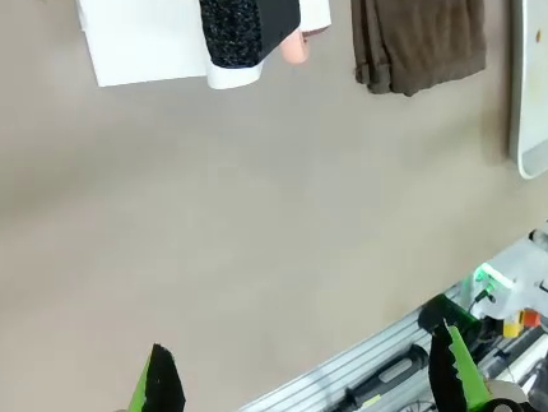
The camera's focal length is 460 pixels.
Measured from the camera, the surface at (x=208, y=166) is 33.3 centimeters away.
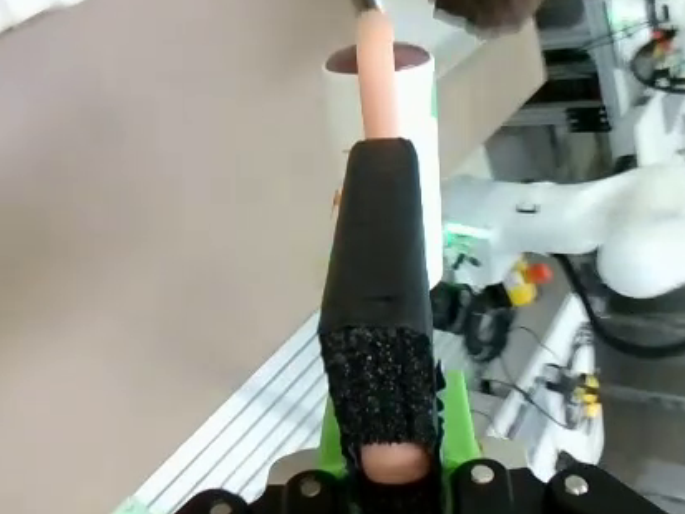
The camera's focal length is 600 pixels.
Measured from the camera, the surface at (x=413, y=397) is 10.7 centimeters away.
